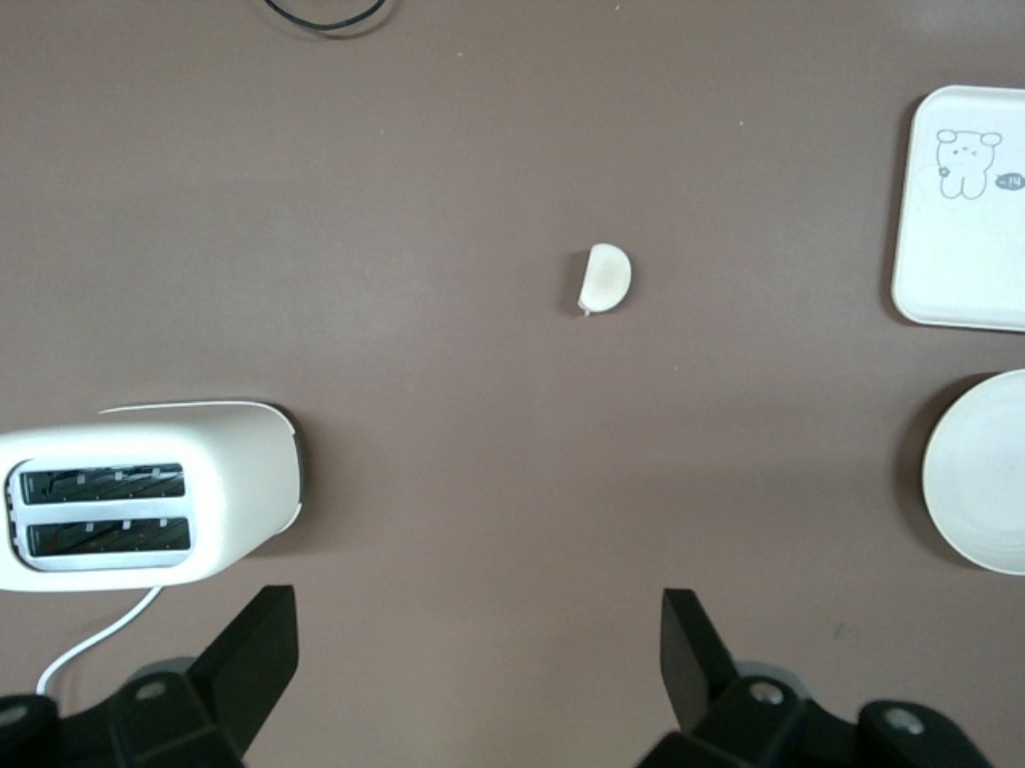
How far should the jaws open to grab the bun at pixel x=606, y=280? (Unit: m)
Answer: Somewhere near 0.045 m.
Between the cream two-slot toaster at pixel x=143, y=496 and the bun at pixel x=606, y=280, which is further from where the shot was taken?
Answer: I think the bun.
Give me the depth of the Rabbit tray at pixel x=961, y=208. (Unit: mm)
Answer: The depth is 588 mm.
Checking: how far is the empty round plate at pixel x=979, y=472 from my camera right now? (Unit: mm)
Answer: Roughly 605 mm from the viewpoint.
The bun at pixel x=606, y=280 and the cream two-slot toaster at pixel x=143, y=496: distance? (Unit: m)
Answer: I'd say 0.434 m.
